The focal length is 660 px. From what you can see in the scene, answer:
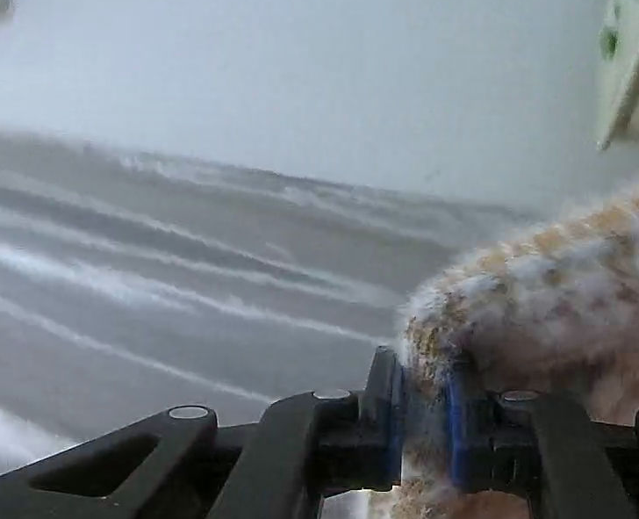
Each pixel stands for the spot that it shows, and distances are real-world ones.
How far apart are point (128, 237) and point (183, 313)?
0.672 feet

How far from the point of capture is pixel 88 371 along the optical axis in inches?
41.24

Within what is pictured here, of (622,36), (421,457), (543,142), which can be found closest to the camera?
(421,457)

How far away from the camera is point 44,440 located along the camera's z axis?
3.263ft

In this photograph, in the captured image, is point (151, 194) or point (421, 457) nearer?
point (421, 457)

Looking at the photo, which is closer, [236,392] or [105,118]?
[236,392]

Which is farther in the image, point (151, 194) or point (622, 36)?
point (151, 194)

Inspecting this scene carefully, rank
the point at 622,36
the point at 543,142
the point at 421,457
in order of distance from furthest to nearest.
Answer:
the point at 543,142 → the point at 622,36 → the point at 421,457

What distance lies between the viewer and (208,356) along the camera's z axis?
104.3 centimetres

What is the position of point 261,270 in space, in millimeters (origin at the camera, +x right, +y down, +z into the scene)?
(-99, 20, 1121)

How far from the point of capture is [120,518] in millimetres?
71

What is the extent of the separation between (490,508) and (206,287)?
99.9cm

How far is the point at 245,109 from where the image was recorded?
4.595ft

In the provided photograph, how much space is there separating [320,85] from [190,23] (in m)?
0.385

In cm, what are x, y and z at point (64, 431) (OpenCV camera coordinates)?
(-42.2, 28.0, 100.0)

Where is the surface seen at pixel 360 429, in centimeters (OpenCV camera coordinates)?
(0.6, 2.7, 10.4)

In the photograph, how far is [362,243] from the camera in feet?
3.768

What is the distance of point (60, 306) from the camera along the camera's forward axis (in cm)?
111.6

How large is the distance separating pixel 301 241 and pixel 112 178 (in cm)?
42.4

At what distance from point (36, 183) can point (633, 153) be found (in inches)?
46.00

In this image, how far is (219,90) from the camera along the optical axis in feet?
4.649

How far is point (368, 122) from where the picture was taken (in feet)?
4.322

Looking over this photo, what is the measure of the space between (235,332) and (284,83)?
1.915ft
